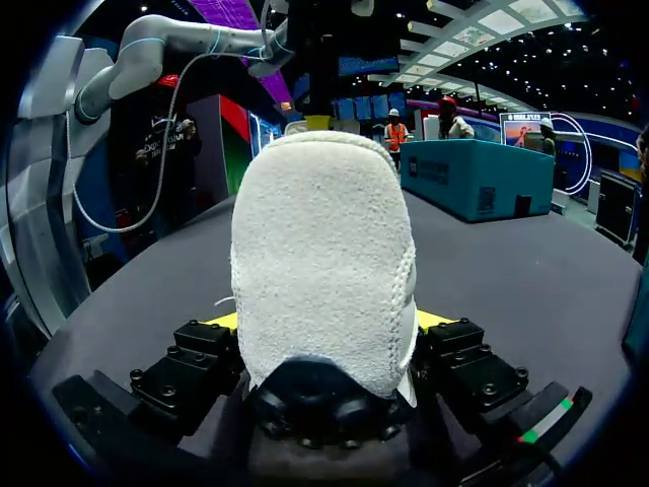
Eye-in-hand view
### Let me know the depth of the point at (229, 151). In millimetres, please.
4149 millimetres

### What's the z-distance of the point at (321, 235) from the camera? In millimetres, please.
61 millimetres

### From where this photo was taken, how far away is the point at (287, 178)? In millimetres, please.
64 millimetres

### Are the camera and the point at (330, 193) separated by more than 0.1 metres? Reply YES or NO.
NO

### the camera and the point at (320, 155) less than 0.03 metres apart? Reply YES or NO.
NO

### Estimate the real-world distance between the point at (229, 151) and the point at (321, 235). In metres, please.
4.97 metres

